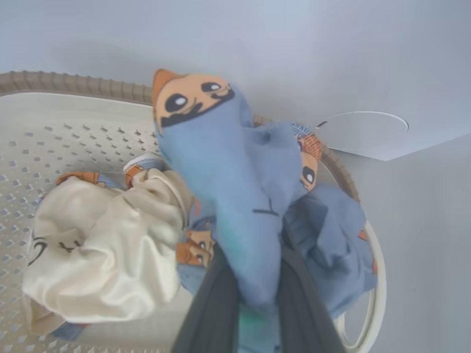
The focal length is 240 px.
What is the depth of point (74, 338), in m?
0.203
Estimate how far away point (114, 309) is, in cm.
15.6
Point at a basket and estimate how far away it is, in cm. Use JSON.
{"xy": [9, 147], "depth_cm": 15.9}
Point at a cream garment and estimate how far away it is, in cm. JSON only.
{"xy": [107, 255], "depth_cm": 15.5}
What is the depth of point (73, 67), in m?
0.179
